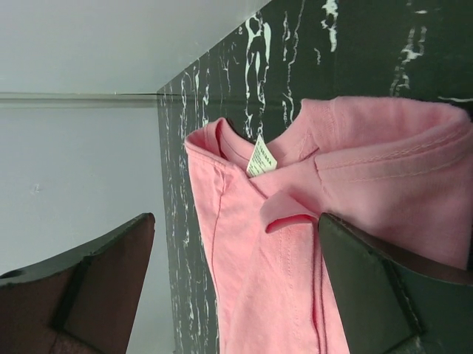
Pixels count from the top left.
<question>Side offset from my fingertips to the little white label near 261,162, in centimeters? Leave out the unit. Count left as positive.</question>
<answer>-1.7</answer>
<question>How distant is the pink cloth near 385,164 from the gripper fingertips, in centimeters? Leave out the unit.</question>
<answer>7.5</answer>
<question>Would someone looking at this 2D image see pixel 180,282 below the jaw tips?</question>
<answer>yes</answer>
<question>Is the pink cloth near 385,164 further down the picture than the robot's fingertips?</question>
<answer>no</answer>
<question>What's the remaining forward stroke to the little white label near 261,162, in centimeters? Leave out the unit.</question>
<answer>5.3</answer>
